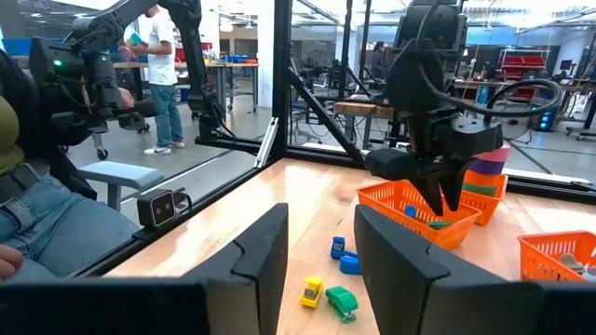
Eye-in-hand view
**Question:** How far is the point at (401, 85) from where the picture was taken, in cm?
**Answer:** Around 33.2 centimeters.

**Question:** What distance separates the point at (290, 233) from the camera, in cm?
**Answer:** It's roughly 46.7 centimeters from the lens.

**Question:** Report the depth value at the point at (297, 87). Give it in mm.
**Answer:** About 785 millimeters from the camera.

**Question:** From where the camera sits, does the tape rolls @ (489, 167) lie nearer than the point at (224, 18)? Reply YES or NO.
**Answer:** YES

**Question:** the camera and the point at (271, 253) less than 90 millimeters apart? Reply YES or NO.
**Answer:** YES

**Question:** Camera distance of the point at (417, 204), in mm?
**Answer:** 528 millimeters from the camera.

